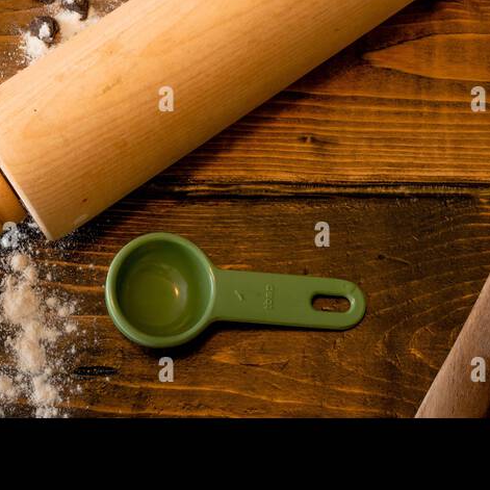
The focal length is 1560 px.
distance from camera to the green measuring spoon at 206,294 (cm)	49.2
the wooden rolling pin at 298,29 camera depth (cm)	48.6
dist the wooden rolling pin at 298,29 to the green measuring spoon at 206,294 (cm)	8.9
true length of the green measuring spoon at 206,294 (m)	0.082
